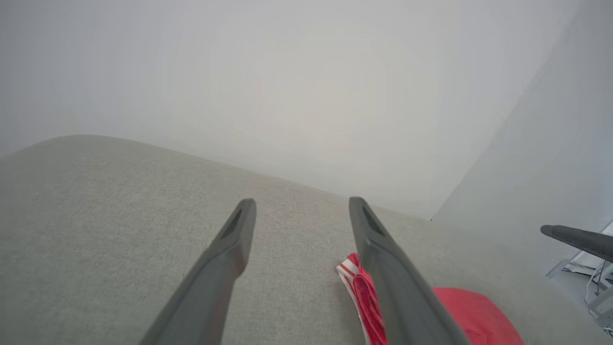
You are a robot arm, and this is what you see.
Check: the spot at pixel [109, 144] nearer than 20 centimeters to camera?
No

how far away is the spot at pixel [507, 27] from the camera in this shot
Roughly 54.7 centimeters

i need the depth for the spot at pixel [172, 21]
Roughly 48.5 centimeters

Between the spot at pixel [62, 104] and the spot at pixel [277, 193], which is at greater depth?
The spot at pixel [62, 104]

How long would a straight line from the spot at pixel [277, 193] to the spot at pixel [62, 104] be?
Roughly 58.3 centimeters

